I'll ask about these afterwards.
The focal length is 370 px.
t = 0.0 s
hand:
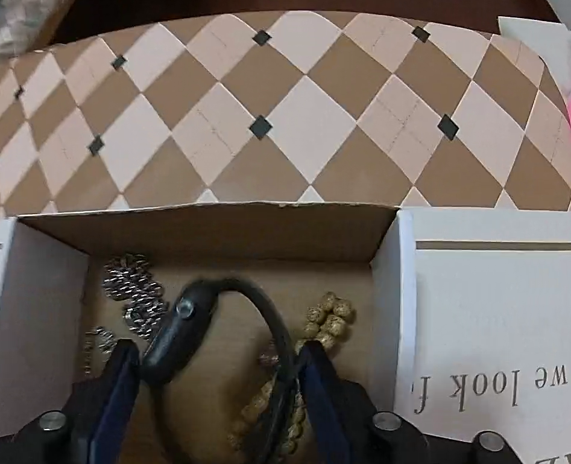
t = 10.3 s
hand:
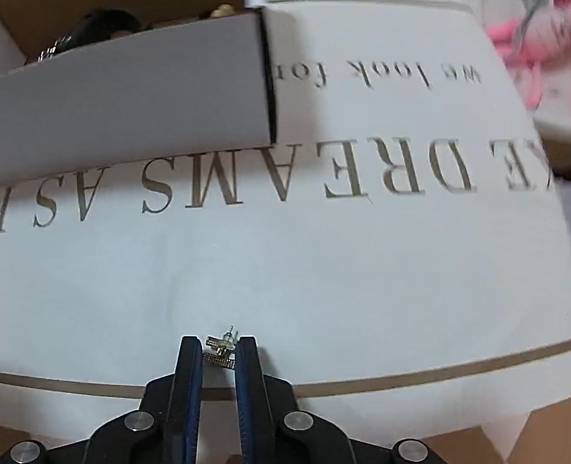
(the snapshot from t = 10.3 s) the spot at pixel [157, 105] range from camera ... 5.2 inches
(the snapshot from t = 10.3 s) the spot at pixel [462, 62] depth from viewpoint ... 7.5 inches
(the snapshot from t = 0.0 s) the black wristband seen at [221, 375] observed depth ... 7.2 inches
